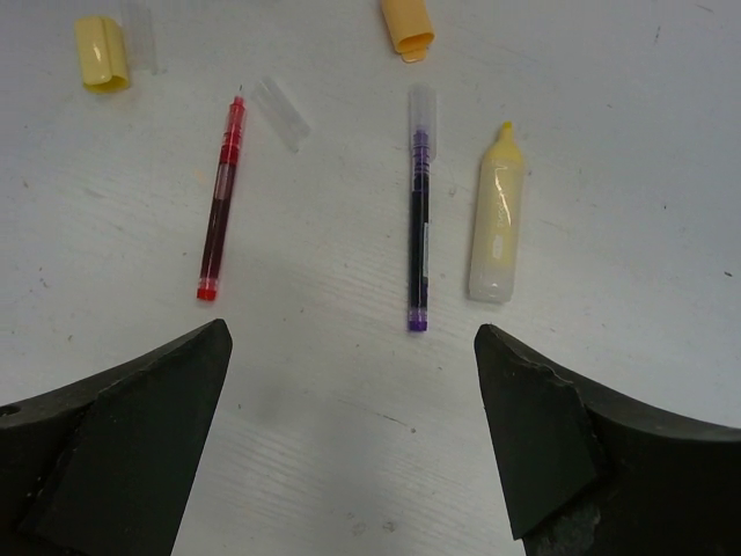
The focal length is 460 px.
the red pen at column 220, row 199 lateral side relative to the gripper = left
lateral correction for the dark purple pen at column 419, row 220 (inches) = right: 1.3
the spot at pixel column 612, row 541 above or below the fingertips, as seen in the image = below
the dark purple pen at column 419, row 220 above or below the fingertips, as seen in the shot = above
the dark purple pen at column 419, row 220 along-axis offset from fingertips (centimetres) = 10.0
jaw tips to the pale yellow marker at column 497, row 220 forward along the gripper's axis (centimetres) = 9.8
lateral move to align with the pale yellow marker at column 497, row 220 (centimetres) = right: 7.3
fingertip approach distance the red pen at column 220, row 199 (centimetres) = 10.6
